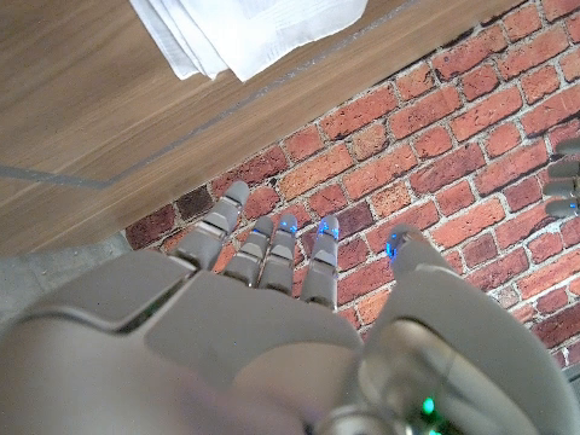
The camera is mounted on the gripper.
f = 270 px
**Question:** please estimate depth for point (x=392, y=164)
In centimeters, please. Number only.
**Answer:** 64.0

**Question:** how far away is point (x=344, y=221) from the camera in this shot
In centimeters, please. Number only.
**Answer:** 64.5

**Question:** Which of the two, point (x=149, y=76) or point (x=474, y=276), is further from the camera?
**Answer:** point (x=474, y=276)

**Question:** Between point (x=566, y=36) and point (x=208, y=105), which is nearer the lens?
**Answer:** point (x=208, y=105)

